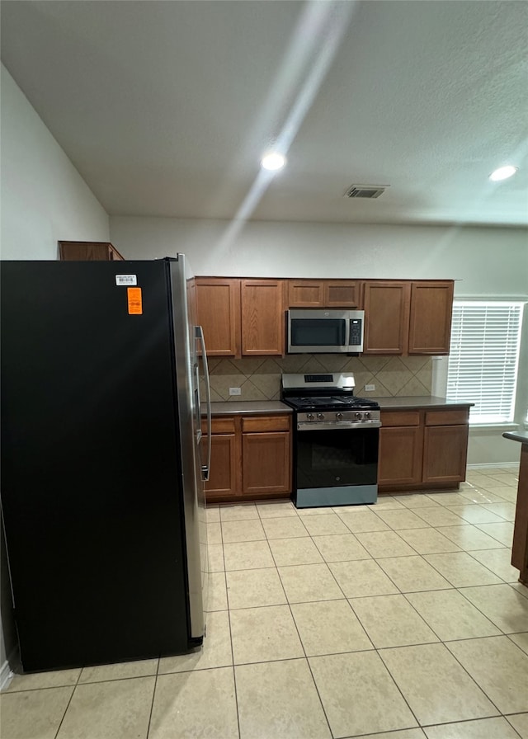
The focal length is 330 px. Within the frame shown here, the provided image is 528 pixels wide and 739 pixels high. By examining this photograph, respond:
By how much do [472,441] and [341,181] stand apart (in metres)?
3.32

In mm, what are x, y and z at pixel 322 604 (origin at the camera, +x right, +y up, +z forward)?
(337, -1367, 1896)

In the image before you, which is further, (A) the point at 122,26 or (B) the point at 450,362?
(B) the point at 450,362

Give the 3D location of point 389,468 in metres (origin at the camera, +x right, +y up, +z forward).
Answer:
(1.25, -0.98, 3.25)

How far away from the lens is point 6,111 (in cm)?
150

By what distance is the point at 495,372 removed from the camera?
396 cm

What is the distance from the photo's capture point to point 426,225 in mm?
3656

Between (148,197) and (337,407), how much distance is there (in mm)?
2517

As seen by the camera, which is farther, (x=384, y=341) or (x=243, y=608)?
(x=384, y=341)

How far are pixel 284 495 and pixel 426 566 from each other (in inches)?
52.7

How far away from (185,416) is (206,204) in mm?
2317

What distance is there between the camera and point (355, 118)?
6.11ft

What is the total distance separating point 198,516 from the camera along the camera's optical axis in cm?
173

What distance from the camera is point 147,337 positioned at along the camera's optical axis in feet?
4.68

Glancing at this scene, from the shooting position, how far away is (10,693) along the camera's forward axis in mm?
1426

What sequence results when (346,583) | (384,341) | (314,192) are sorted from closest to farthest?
(346,583)
(314,192)
(384,341)

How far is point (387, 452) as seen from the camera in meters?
3.23

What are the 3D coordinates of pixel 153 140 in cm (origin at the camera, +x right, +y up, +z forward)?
(-69, 143, 204)

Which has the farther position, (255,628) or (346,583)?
(346,583)

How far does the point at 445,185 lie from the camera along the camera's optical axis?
8.91 feet

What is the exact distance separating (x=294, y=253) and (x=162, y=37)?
231 centimetres

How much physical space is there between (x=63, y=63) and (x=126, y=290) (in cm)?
110

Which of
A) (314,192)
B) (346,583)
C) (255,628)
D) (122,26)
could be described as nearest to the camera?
(122,26)
